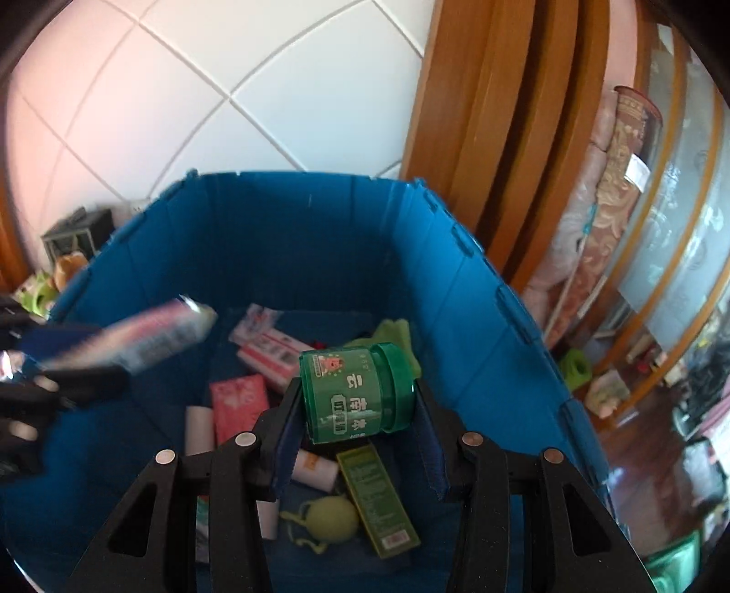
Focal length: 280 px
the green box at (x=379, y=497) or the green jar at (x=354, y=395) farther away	The green box.
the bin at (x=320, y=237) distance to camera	19 inches.
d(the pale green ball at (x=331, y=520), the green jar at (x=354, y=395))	11 inches.
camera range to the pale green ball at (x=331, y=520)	11 inches.
